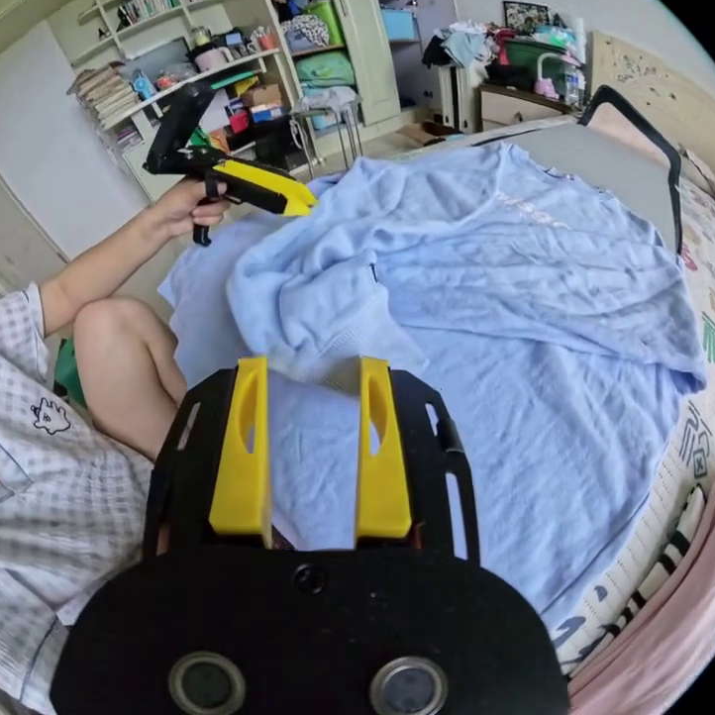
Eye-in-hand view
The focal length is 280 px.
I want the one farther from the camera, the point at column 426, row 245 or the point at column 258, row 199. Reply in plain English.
Between the point at column 258, row 199 and the point at column 426, row 245, the one that lies farther from the camera is the point at column 426, row 245.
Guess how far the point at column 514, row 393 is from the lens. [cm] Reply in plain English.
The camera sees the point at column 514, row 393 at a depth of 21.3 cm.
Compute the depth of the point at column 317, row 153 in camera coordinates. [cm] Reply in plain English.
From the lens, the point at column 317, row 153 is about 176.4 cm away.
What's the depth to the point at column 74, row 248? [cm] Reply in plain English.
The point at column 74, row 248 is at a depth of 138.2 cm.
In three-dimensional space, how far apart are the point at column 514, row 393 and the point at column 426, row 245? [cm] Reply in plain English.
The distance separating the point at column 514, row 393 and the point at column 426, row 245 is roughly 18.6 cm.
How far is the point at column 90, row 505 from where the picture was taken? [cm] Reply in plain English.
The point at column 90, row 505 is at a depth of 20.5 cm.
